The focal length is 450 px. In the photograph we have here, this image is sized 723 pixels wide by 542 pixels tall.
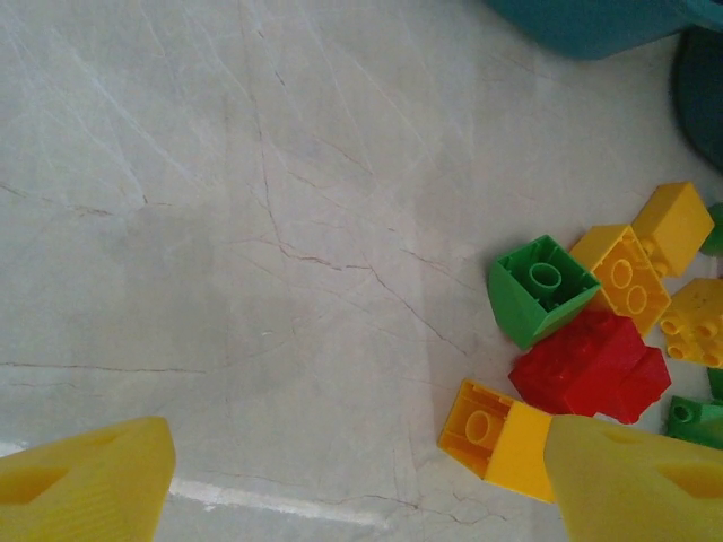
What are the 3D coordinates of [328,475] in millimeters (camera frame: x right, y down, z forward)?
(-10, 78, 170)

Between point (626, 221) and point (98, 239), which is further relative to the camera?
point (626, 221)

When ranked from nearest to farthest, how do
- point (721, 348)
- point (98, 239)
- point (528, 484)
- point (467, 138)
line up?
point (98, 239) → point (528, 484) → point (467, 138) → point (721, 348)

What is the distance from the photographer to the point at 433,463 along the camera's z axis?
18.8 cm

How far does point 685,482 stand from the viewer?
7.0 centimetres

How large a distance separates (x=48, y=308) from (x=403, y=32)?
0.159m

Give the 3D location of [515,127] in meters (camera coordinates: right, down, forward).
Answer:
(0.071, -0.065, 0.196)

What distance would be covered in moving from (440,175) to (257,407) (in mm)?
115

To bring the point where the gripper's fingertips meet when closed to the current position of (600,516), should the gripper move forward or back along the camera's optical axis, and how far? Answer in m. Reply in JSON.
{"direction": "back", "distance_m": 0.019}

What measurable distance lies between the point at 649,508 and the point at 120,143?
156mm

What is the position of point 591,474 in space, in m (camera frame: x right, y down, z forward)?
(0.041, 0.036, 0.077)

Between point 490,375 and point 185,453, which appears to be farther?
point 490,375

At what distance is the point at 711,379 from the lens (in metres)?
0.258

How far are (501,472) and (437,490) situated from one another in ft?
0.129

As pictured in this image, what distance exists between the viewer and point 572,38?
181mm

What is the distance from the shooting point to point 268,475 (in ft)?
0.527

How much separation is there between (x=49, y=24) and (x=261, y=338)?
115 mm

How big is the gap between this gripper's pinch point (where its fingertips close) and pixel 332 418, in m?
0.080

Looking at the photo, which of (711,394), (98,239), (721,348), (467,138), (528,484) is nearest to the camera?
(98,239)

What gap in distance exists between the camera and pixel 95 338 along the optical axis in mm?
137

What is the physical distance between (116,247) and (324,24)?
0.107 m

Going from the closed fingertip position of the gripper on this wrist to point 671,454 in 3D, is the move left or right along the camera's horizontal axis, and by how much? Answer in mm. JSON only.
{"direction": "right", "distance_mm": 50}

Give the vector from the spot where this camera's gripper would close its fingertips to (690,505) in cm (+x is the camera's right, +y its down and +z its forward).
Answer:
(4.3, -0.5, -3.6)

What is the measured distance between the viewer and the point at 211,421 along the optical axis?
5.99 inches

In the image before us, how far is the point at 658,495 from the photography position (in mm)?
61

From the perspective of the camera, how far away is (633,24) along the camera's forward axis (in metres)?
0.159
